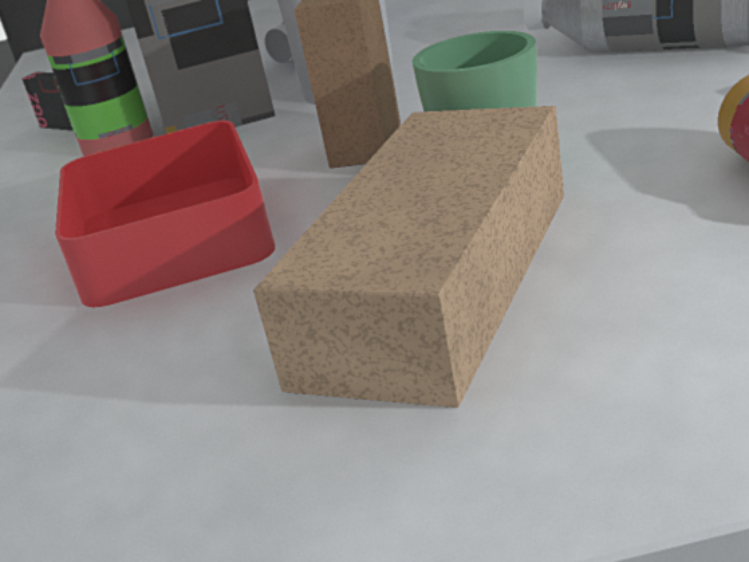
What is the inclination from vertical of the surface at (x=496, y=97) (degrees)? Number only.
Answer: 4
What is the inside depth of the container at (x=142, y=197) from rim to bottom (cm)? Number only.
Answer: 3.9
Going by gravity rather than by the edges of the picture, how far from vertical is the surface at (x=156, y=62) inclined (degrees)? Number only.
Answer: 0
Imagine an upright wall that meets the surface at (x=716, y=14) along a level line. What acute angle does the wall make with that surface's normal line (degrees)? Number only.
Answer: 86
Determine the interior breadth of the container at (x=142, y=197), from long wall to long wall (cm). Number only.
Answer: 10.6
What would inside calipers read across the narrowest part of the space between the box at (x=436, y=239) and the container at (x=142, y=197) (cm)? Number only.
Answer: 6.7
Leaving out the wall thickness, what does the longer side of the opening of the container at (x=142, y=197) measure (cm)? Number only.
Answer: 13.0
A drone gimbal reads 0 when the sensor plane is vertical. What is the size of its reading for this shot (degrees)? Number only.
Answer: 28
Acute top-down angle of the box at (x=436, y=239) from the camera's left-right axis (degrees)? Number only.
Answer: 68
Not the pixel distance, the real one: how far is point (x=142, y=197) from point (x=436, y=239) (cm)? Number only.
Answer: 29.8
